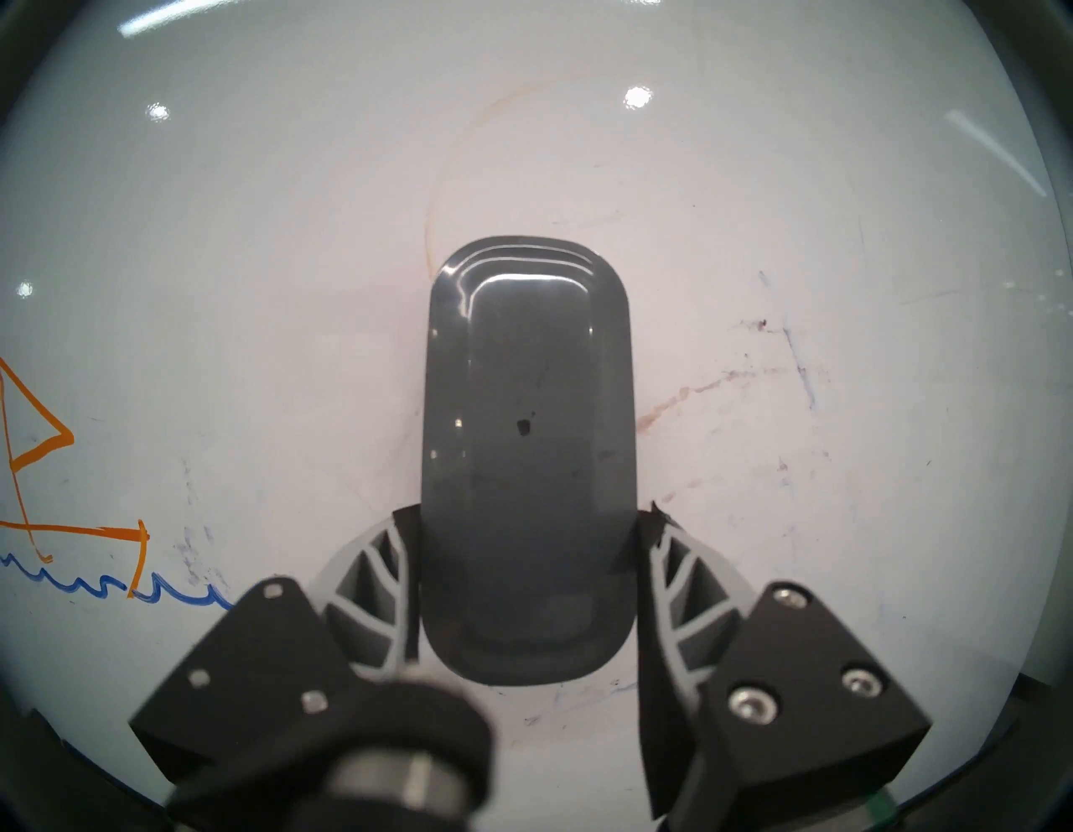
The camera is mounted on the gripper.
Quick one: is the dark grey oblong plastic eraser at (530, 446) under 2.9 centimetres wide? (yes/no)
no
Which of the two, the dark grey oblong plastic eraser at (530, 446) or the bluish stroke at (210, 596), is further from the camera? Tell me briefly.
Farther: the bluish stroke
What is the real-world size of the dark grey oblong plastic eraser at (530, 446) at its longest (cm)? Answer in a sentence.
It's about 12.7 centimetres long.
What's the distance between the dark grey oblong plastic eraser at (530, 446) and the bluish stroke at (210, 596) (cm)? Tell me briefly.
Roughly 14.8 centimetres.
